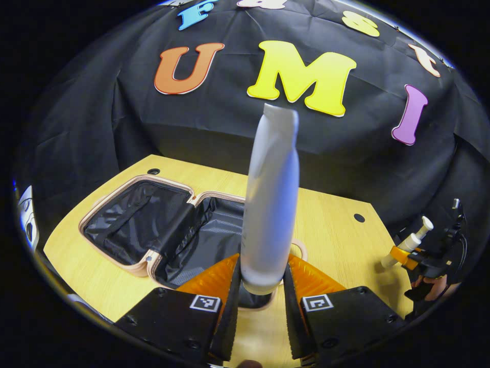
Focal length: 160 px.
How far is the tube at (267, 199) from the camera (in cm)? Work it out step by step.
Real size ~ 2.9 cm
Edge pixels: (245, 197), (296, 203)
Apparent size = sqrt((296 - 245)**2 + (203 - 197)**2) = 51 px
Depth = focal length * real size / apparent size = 160 * 2.9 / 51 = 9.1 cm
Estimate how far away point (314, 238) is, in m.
0.427
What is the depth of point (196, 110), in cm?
50.1
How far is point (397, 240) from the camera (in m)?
0.552
